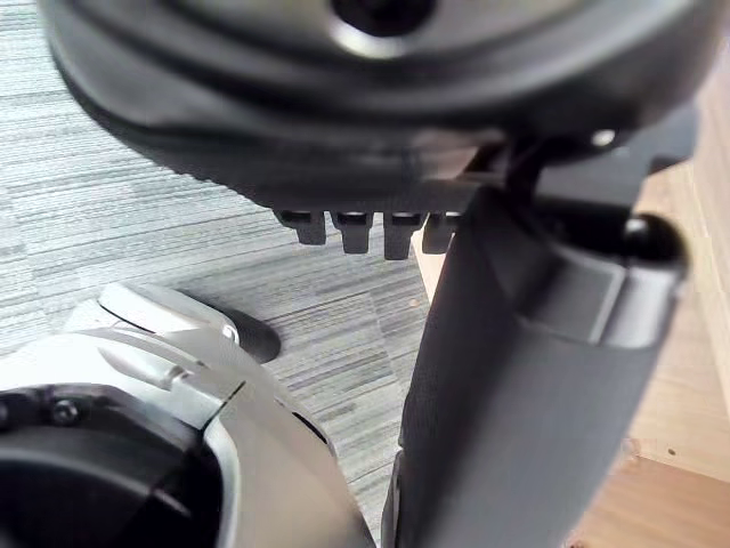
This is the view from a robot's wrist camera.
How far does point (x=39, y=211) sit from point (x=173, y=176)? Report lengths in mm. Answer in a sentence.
Between point (x=173, y=176) and point (x=39, y=211), the distance is 187 millimetres.

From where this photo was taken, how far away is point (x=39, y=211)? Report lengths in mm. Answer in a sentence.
The depth of point (x=39, y=211) is 488 millimetres.

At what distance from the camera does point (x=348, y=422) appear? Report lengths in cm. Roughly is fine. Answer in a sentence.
The camera is separated from point (x=348, y=422) by 62 centimetres.

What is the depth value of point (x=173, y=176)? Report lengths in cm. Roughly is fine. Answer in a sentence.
From the lens, point (x=173, y=176) is about 55 centimetres away.

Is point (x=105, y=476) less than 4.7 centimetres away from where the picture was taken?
no

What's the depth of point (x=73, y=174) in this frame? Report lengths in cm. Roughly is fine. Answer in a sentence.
Point (x=73, y=174) is at a depth of 51 centimetres.

